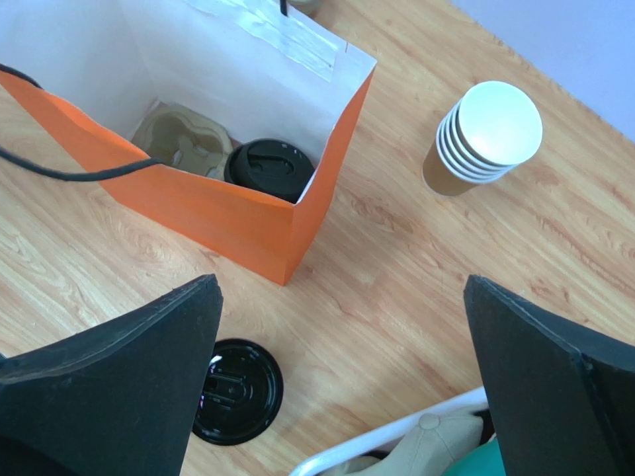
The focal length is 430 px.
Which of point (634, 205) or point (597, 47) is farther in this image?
point (634, 205)

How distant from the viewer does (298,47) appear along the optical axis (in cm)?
29.5

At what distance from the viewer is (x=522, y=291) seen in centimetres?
51.2

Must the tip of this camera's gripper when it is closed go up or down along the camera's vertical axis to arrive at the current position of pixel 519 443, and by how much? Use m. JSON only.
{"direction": "down", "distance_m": 0.034}

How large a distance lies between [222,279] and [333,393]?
0.173 metres

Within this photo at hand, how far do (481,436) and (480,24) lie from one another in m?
0.556

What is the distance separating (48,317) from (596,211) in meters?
0.671

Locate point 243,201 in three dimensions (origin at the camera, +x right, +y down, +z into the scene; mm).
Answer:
(-41, -20, 240)

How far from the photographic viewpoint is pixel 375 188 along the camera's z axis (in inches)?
20.74

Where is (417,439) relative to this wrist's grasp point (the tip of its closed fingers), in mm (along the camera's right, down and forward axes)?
(71, 145, 187)

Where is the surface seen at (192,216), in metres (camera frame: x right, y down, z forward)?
(-0.102, -0.018, 0.357)

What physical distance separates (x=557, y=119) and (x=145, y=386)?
647 mm

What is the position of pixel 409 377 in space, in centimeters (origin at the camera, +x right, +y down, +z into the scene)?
(10.3, 15.6, 47.3)

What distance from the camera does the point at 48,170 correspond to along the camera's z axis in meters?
0.485

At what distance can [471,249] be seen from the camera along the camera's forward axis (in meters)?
0.519

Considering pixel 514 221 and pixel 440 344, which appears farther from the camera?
pixel 514 221

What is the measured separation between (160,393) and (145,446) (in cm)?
1.2

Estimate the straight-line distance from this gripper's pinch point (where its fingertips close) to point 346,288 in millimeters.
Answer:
346

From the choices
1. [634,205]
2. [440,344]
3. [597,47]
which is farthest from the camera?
[634,205]

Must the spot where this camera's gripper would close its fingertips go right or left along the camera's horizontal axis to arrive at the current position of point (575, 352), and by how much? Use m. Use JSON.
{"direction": "right", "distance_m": 0.040}

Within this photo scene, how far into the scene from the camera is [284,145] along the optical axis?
40.8 cm

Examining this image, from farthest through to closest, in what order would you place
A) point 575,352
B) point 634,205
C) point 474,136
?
point 634,205, point 474,136, point 575,352

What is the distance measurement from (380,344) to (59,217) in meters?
0.380

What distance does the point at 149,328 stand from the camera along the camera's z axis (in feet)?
0.326

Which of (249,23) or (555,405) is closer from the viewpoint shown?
(555,405)

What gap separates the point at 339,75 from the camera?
0.959 ft

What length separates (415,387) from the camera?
0.471 meters
